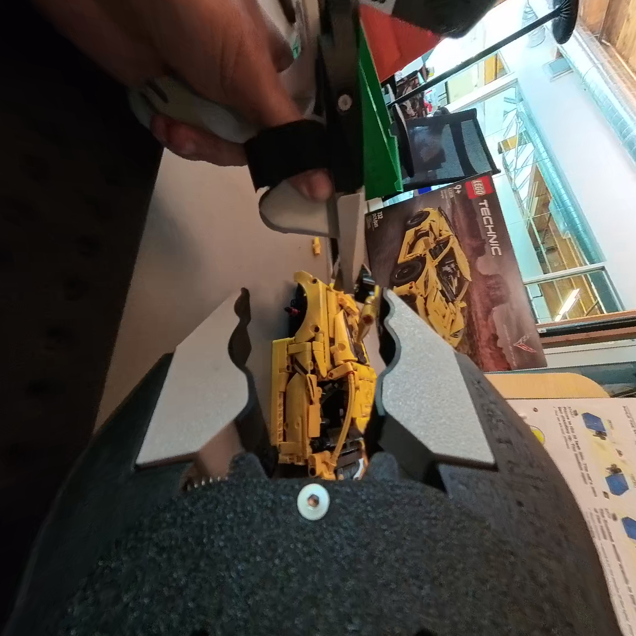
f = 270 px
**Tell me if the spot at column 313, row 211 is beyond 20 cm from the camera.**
No.

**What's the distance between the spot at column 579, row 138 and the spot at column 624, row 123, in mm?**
1188 mm.

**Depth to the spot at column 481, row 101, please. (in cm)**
488.5 cm.

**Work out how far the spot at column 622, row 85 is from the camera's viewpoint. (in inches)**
112.6 in.

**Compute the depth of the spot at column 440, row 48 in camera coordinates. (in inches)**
169.9 in.

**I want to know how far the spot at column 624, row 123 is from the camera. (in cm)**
272.1 cm.

